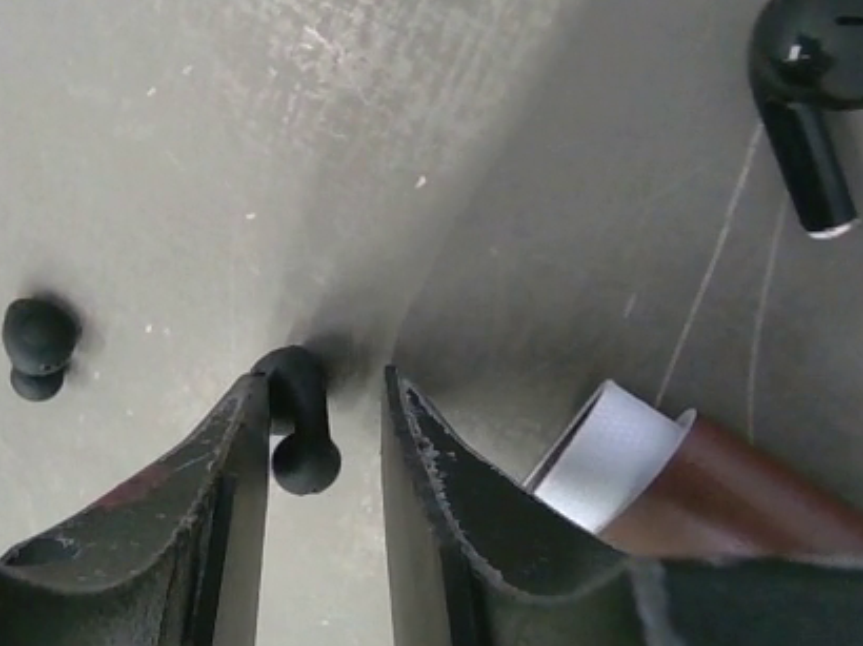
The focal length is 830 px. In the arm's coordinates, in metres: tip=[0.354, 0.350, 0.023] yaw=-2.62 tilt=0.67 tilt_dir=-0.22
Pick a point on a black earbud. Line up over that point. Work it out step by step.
Black earbud: pixel (843, 38)
Going straight down, the gripper lands at: (353, 371)
Gap right in the picture: about 0.066 m
Gap up in the picture: about 0.069 m
Picture right, in the arm's axes = (cos(yaw), sin(yaw)) = (cos(-2.62), sin(-2.62)) = (-0.867, -0.498)
Picture up, in the arm's axes = (-sin(yaw), cos(yaw)) = (0.498, -0.867)
Move = gap right * picture right + gap up * picture up = 0.066 * (-0.867, -0.498) + 0.069 * (0.498, -0.867) = (-0.023, -0.093) m
New position = tip + move = (0.354, 0.350) + (-0.023, -0.093) = (0.331, 0.257) m
Distance to move = sqrt((-0.023)^2 + (-0.093)^2) = 0.096 m
Lined up before the move (within 0.02 m)? 0.096 >= 0.02, so no
